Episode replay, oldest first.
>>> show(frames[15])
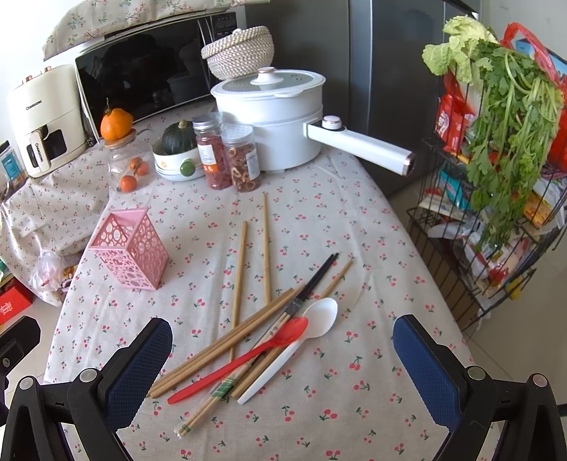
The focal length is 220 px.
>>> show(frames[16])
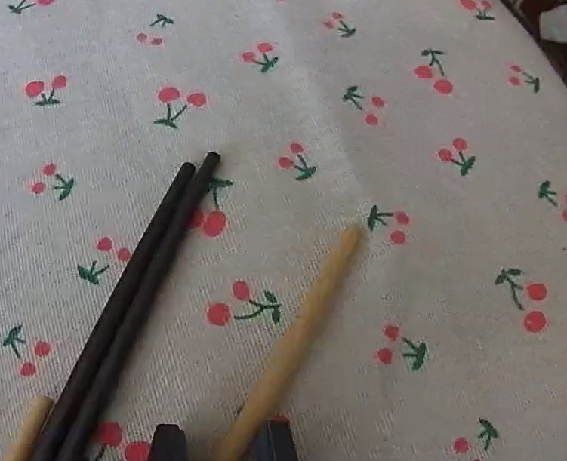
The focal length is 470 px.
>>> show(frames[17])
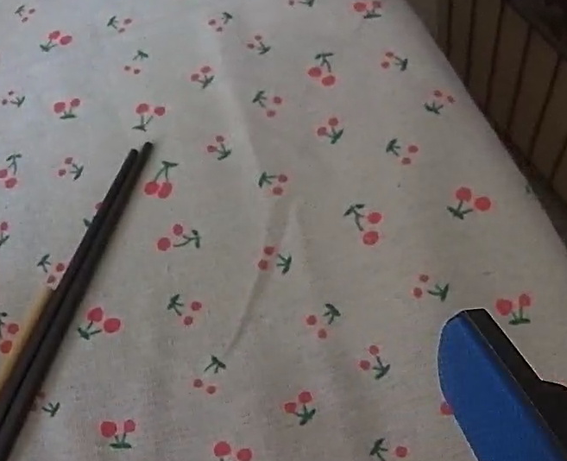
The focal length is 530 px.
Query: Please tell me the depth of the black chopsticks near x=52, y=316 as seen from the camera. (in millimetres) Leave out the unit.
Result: 242
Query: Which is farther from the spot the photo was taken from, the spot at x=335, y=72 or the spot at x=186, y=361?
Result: spot at x=335, y=72
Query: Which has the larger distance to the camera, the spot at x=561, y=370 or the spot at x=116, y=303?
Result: spot at x=116, y=303
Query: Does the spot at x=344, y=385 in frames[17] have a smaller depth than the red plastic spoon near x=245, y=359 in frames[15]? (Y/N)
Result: Y
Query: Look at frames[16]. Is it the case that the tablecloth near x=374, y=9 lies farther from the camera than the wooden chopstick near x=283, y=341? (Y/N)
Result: Y
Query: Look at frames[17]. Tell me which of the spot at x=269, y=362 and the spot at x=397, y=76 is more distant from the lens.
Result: spot at x=397, y=76
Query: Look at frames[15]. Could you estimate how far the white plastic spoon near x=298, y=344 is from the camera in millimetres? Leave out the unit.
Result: 275
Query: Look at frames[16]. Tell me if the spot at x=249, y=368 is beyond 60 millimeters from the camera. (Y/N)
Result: Y
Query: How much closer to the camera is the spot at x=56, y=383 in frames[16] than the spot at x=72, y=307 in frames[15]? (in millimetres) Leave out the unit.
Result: 204
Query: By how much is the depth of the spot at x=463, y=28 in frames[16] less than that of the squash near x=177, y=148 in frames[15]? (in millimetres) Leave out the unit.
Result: 329
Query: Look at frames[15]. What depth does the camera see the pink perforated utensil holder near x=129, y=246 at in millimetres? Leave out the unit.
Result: 286
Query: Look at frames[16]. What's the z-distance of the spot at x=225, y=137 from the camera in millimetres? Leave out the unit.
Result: 156
